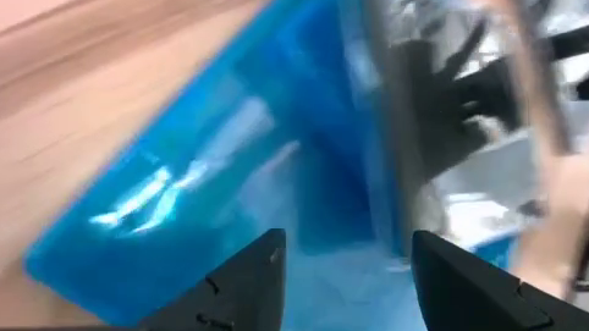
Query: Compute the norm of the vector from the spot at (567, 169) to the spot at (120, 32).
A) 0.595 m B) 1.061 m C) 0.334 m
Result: C
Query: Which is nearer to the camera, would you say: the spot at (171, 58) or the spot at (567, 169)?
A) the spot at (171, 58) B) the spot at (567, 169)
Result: A
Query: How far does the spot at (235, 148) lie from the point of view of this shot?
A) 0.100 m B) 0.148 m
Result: B
